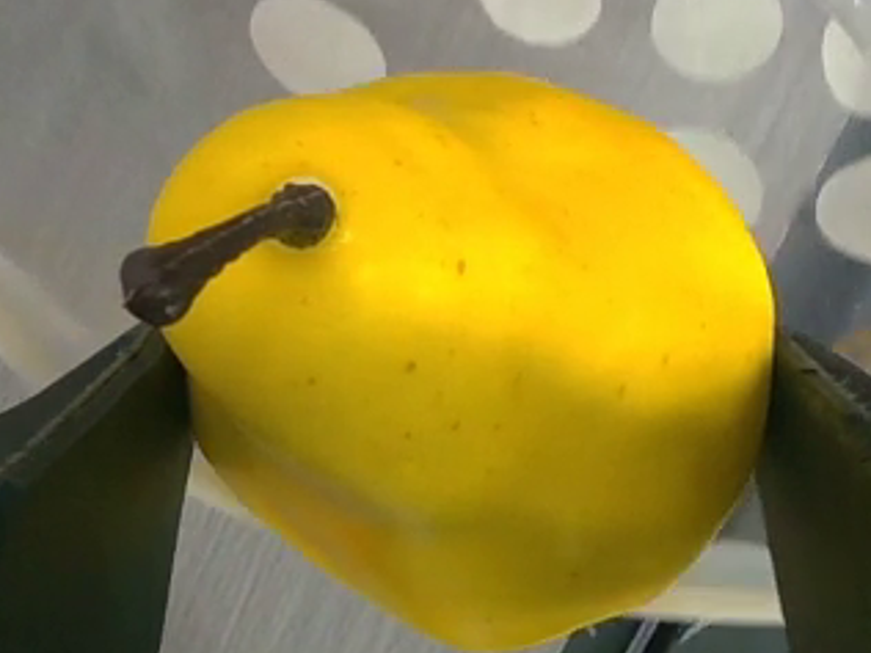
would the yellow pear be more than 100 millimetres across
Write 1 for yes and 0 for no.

0

